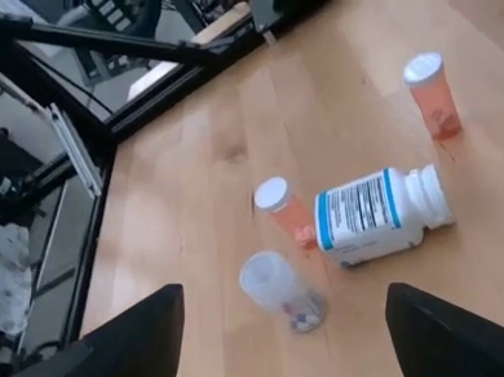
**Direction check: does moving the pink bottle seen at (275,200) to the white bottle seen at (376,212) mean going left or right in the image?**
right

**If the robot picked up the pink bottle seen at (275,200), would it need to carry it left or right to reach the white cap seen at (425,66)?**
right

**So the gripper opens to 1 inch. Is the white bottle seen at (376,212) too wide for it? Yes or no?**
yes

